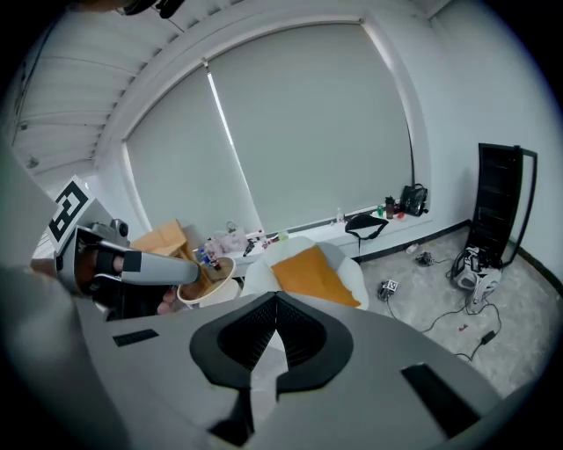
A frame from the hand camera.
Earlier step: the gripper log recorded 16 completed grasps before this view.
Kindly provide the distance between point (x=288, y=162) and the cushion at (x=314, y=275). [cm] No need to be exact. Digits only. 95
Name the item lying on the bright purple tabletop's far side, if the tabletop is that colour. The tabletop is grey, not purple.
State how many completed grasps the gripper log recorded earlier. 16 grasps
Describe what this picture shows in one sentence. A wide-angle view over a grey table shows a white chair with an orange cushion, large windows with closed blinds, a cluttered sill, a hand-held device with a square marker at the left, and cables on the floor at the right.
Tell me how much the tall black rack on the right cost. The photo can't show what the rack cost.
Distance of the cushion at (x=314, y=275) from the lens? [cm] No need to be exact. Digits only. 79
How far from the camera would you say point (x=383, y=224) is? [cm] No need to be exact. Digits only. 105
